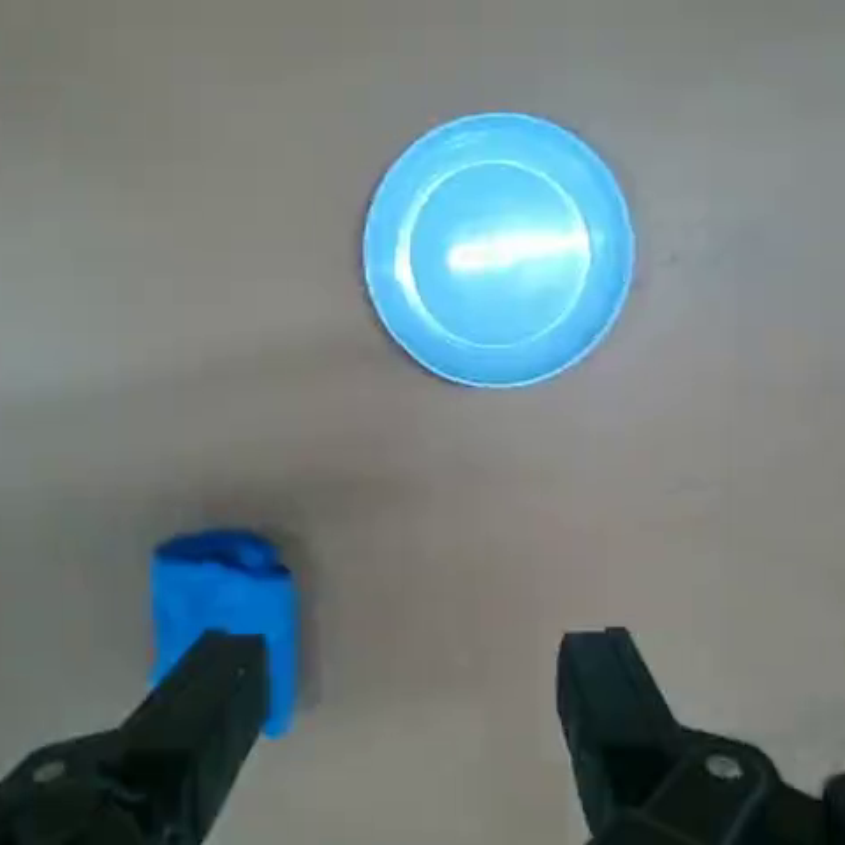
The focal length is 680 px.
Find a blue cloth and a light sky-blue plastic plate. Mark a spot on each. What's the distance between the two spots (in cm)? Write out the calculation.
Blue cloth: pixel (215, 580), depth ≈ 52.2 cm
Light sky-blue plastic plate: pixel (500, 245), depth ≈ 51.8 cm
Offset in the image plane ≈ 33.7 cm
Depth offset = 52.2 − 51.8 = 0.4 cm
Straight-line distance = √(offset in the image plane² + depth offset²) = √(33.7² + 0.4²) = 33.7 cm
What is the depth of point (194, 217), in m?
0.51
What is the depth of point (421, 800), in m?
0.61
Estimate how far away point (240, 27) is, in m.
0.48
